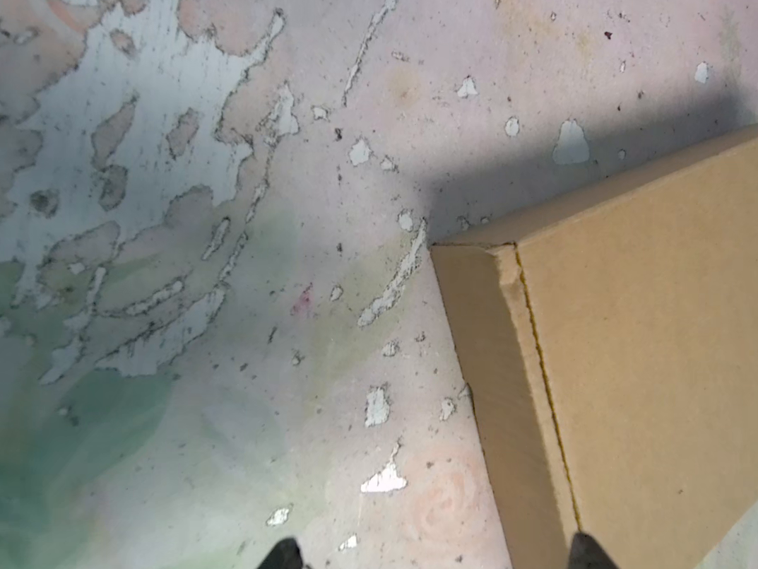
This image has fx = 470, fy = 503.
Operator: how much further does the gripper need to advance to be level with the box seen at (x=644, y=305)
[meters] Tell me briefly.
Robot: The box is 0.072 m ahead.
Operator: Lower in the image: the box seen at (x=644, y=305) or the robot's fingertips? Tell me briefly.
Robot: The robot's fingertips are lower in the image.
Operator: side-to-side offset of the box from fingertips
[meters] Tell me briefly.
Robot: Best guess: 0.071 m right.
